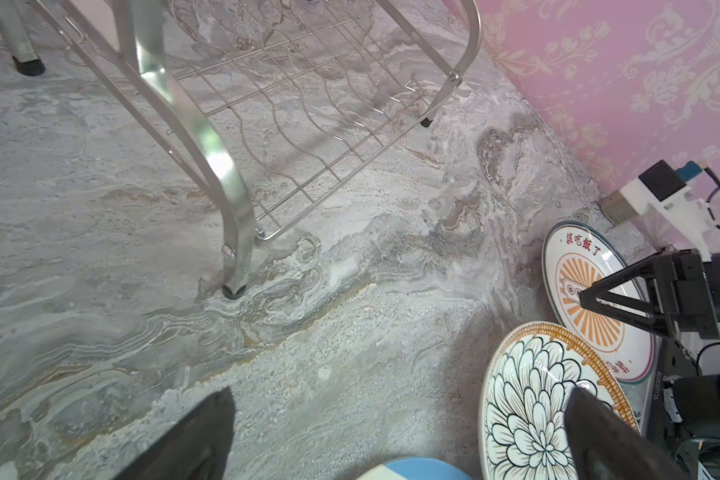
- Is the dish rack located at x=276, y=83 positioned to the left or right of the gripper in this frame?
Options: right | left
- left
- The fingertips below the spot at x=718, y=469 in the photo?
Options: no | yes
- no
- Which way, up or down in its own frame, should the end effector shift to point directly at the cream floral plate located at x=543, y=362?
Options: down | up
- down
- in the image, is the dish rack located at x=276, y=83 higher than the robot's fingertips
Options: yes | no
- yes
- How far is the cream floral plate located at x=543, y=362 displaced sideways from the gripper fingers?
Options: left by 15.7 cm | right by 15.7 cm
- right by 15.7 cm
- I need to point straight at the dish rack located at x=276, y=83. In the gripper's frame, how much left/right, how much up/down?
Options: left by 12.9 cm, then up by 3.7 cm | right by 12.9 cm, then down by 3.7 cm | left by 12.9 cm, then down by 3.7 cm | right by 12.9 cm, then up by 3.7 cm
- left by 12.9 cm, then up by 3.7 cm
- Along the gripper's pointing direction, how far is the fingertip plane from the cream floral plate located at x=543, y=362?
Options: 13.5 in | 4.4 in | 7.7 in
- 7.7 in
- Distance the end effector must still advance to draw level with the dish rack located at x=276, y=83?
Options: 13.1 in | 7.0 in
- 13.1 in
